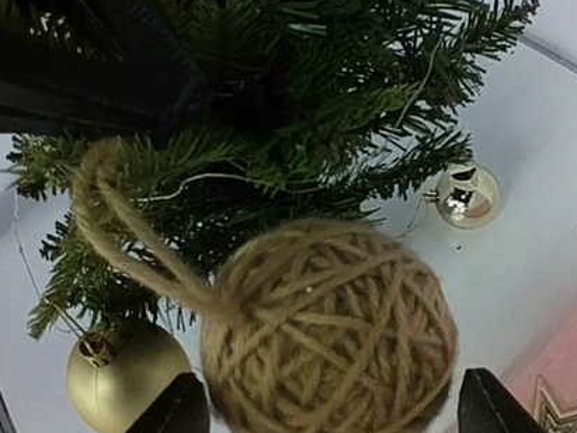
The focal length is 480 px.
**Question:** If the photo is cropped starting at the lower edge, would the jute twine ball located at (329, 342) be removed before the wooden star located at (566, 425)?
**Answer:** no

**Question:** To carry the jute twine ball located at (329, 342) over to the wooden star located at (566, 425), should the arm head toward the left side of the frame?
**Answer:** no

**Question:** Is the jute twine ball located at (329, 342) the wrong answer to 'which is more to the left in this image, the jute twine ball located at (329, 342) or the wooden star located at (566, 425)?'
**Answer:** no

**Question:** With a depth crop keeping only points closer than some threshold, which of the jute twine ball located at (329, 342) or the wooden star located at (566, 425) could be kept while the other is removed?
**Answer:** the jute twine ball

